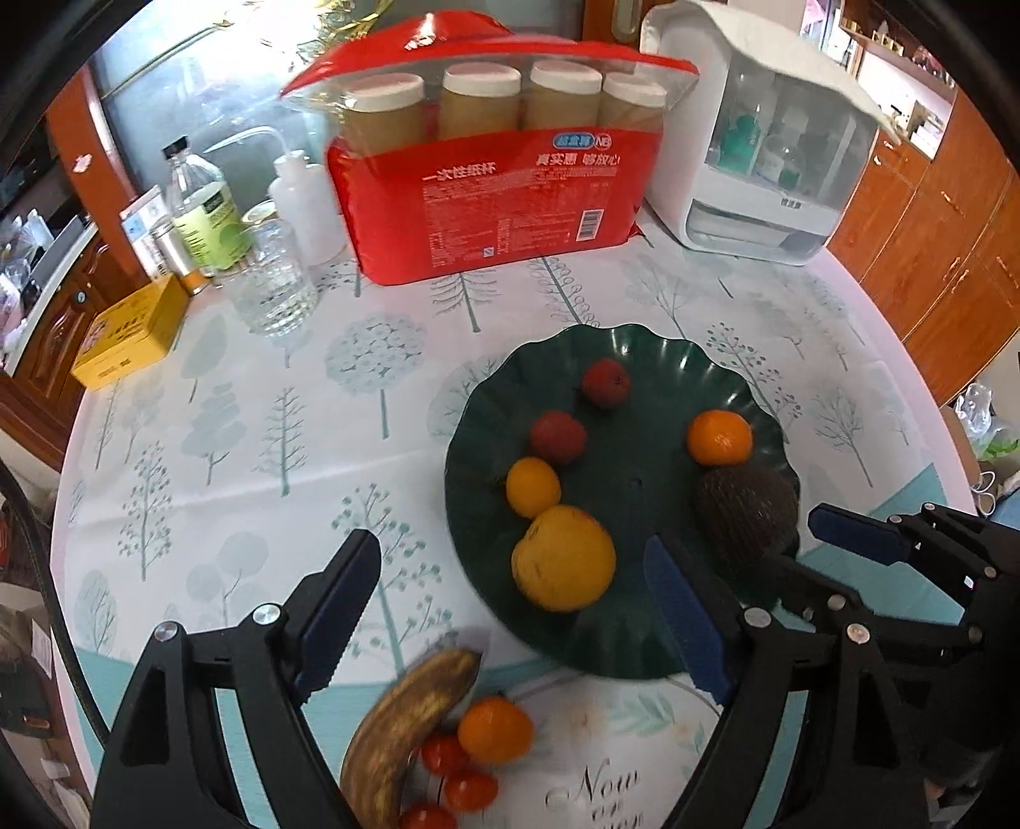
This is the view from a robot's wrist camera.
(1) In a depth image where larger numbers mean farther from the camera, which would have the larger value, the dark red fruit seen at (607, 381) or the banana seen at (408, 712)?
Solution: The dark red fruit.
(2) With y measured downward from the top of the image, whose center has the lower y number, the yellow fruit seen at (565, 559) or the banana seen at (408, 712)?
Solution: The yellow fruit.
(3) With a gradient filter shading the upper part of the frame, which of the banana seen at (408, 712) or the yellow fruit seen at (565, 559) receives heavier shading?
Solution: The yellow fruit.
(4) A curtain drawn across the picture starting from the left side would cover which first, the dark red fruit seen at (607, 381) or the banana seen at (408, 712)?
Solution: The banana.
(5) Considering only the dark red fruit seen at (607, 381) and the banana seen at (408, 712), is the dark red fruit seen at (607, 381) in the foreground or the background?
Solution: The background.
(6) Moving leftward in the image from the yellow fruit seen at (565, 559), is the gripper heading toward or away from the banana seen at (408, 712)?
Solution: Toward.
